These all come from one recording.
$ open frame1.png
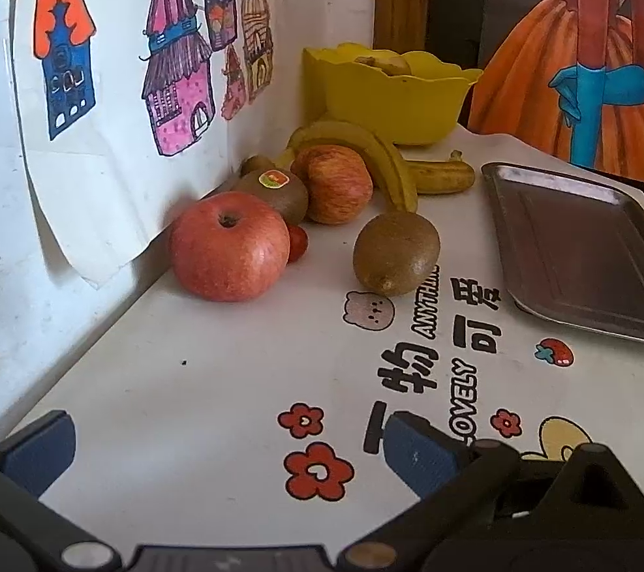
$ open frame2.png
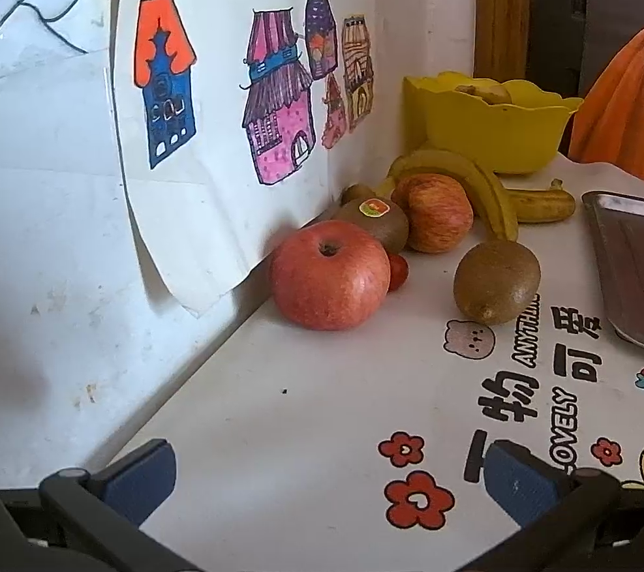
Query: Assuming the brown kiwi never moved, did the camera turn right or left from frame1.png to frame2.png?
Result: Left.
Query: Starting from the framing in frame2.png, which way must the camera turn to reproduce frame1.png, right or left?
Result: Right.
